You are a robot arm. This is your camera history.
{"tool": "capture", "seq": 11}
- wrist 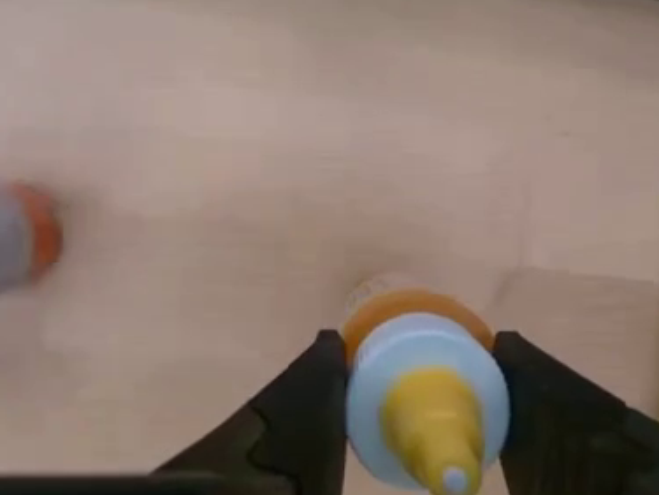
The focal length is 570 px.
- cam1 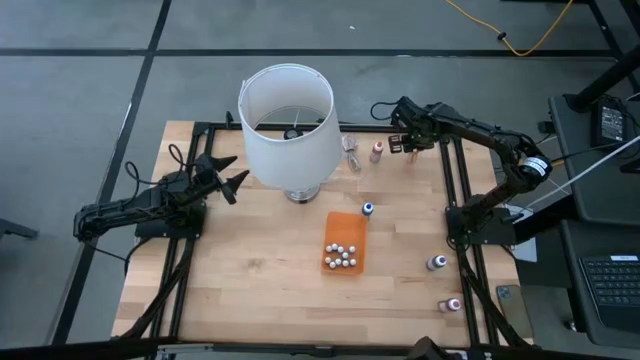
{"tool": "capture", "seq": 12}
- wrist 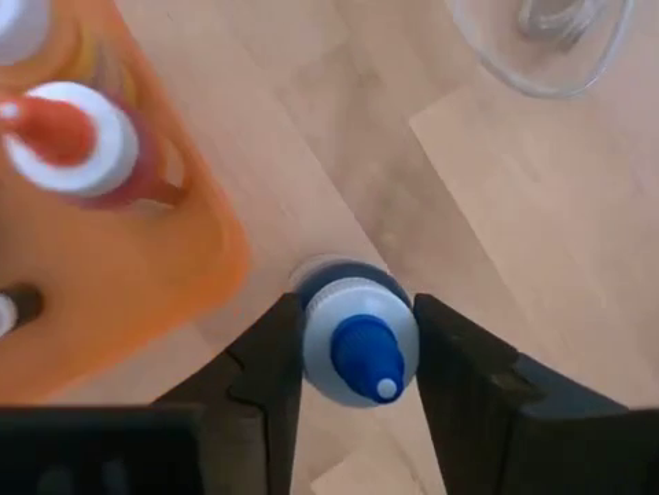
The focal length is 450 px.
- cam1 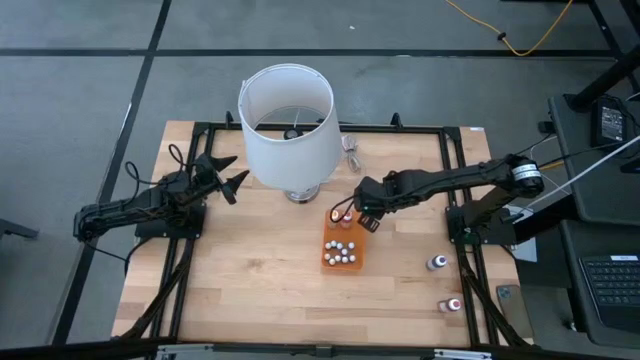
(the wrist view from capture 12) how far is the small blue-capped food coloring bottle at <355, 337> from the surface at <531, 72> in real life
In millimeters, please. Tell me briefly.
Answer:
Just about 204 mm.
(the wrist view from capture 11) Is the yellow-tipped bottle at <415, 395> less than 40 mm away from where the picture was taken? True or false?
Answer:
false
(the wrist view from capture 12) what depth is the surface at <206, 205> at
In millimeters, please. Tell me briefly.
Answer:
207 mm or so.
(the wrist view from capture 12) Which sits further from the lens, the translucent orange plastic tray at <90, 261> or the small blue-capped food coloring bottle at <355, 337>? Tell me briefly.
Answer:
Probably the translucent orange plastic tray.
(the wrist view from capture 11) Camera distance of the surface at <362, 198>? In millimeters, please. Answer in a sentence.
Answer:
I'd estimate 198 mm.
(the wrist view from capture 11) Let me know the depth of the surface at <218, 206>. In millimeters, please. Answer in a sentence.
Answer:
The surface at <218, 206> sits about 196 mm away.
